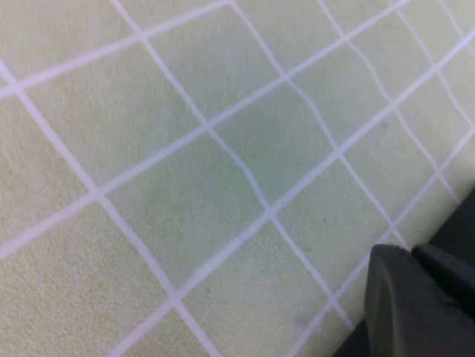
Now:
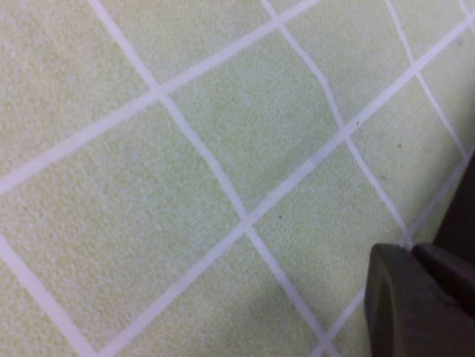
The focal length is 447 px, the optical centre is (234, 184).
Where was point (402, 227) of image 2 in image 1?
[328, 292]
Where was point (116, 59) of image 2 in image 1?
[60, 170]
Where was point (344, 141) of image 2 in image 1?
[269, 220]
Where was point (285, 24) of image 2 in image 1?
[214, 127]
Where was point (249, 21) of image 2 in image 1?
[179, 128]
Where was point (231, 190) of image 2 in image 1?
[160, 270]
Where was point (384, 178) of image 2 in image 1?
[309, 250]
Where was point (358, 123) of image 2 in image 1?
[283, 203]
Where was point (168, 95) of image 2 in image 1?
[105, 195]
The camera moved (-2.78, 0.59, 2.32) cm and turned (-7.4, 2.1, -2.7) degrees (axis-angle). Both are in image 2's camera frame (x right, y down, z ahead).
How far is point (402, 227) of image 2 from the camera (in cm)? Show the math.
Match in image 1: (328, 292)
Lens distortion: small
Without the rotation = (328, 292) rotated by (7.4, -2.1, 2.7) degrees = (305, 236)
Shift in x = 305 - 402 = -97 px
Pixels from centre = 305 - 234 = 71 px
Depth = (focal length * move right - pixels from centre * move ahead) / shift = (447 * (-2.78) - 71 * 2.32) / (-97) = (-1242.66 - 164.72) / (-97) = -1407.38 / (-97) = 14.5 cm
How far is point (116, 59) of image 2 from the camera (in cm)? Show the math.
Match in image 1: (60, 170)
Lens distortion: small
Without the rotation = (60, 170) rotated by (7.4, -2.1, 2.7) degrees = (41, 102)
Shift in x = 41 - 116 = -75 px
Pixels from centre = 41 - 234 = -193 px
Depth = (focal length * move right - pixels from centre * move ahead) / shift = (447 * (-2.78) - (-193) * 2.32) / (-75) = (-1242.66 - (-447.76)) / (-75) = -794.9 / (-75) = 10.6 cm
